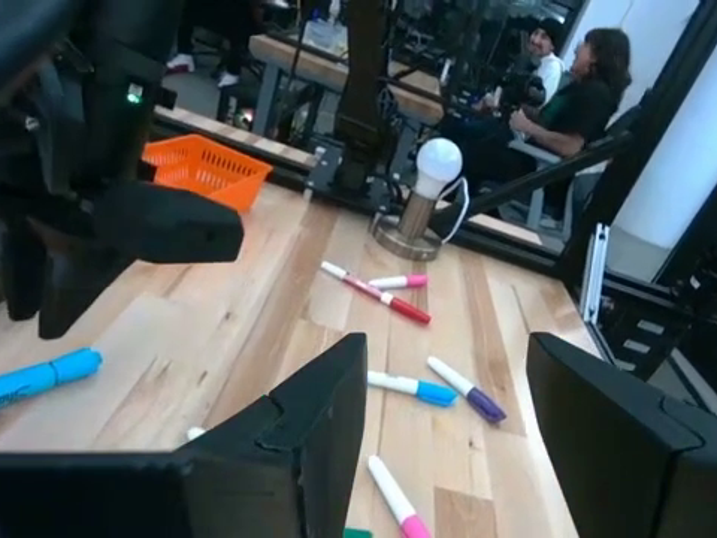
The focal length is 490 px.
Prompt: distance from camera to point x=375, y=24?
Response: 20.7 in

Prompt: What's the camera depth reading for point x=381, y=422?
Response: 14.9 in

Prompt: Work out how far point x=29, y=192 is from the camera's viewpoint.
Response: 10.4 in

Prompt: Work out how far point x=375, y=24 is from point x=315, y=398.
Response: 21.1 in

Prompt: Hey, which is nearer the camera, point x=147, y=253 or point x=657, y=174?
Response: point x=147, y=253

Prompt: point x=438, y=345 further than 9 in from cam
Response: yes

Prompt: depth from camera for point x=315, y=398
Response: 2.9 in

